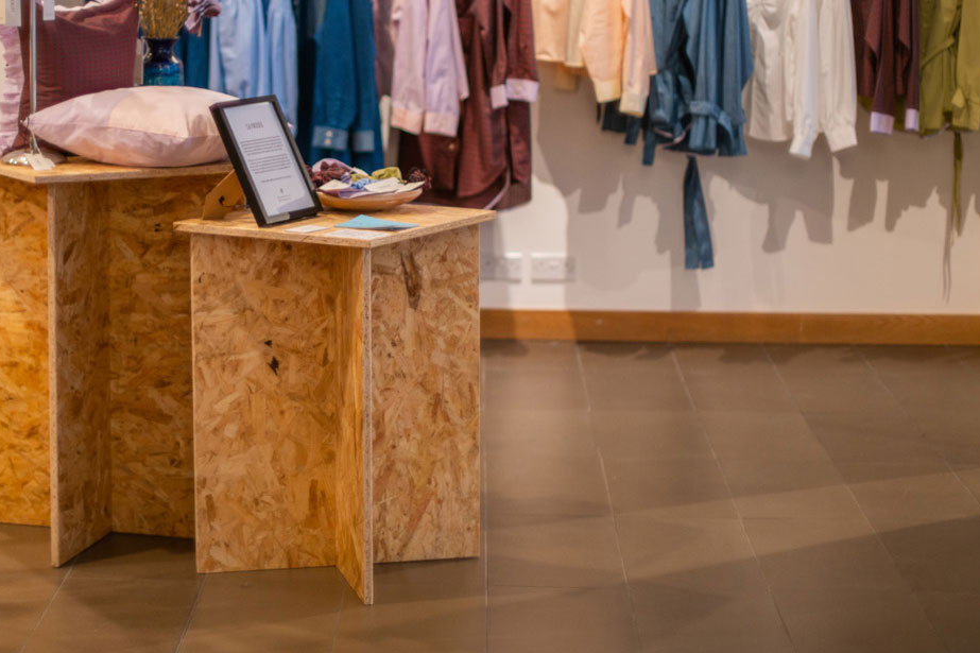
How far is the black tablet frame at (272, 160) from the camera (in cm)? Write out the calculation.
Edges: (243, 99), (291, 220)
True size ≈ 29.6 cm
Size in the image = √((291 − 243)² + (220 − 99)²) = 130 px
Focal length ≈ 1590 px
Depth = focal length × true size / size in the image = 1590 × 29.6 / 130 = 362.0 cm
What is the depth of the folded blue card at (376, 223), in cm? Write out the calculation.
Edges: (344, 222), (417, 225)
True size ≈ 16.7 cm
Size in the image = √((417 − 344)² + (225 − 222)²) = 73 px
Depth = focal length × true size / size in the image = 1590 × 16.7 / 73 = 363.7 cm
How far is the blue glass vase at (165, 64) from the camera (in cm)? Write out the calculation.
Edges: (162, 38), (162, 86)
True size ≈ 12.6 cm
Size in the image = 86 − 38 = 48 px
Depth = focal length × true size / size in the image = 1590 × 12.6 / 48 = 417.4 cm
